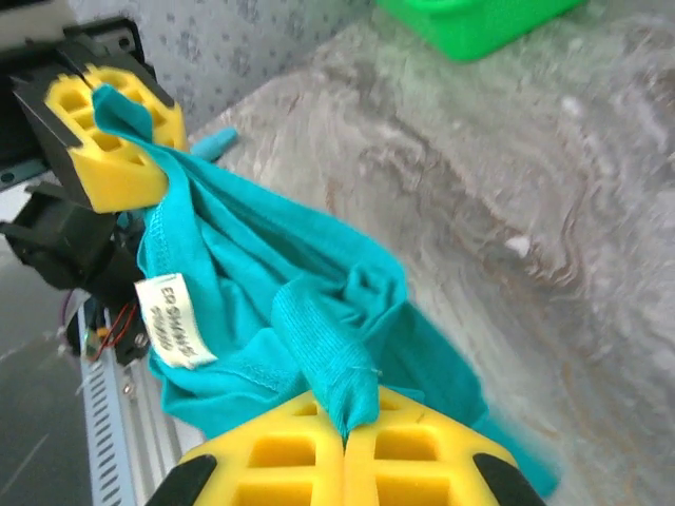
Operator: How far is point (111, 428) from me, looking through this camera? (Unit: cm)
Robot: 39.4cm
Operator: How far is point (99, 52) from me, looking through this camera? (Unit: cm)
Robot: 19.0cm
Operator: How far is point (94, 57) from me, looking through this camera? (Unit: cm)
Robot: 18.8cm
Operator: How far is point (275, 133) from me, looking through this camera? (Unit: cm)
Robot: 58.8cm
